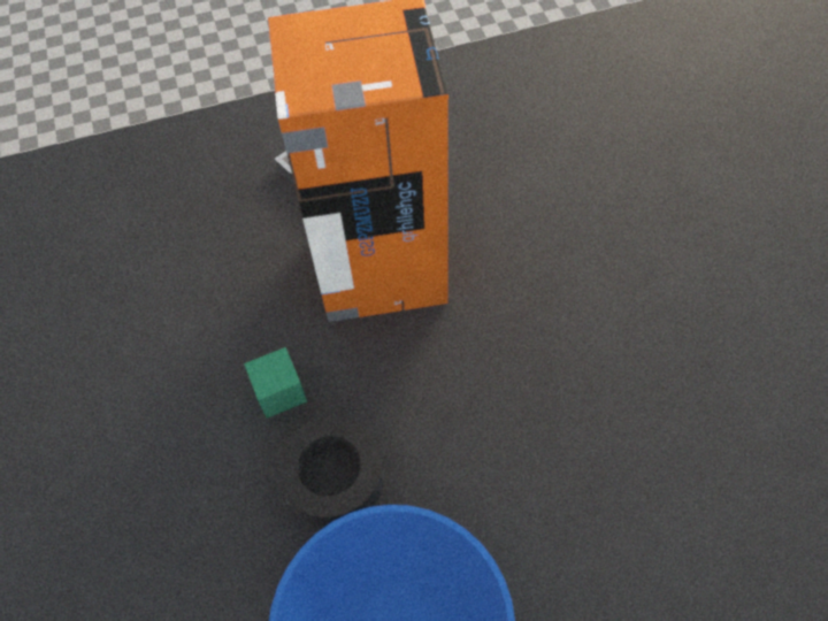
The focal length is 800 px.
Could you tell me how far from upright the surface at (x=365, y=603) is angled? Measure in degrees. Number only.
90
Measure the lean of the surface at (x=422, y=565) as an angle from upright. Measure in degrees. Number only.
52
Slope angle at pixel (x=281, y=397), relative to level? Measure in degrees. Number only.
89
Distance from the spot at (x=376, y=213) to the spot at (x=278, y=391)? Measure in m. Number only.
0.11
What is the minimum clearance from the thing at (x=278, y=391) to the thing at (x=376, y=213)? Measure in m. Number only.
0.03
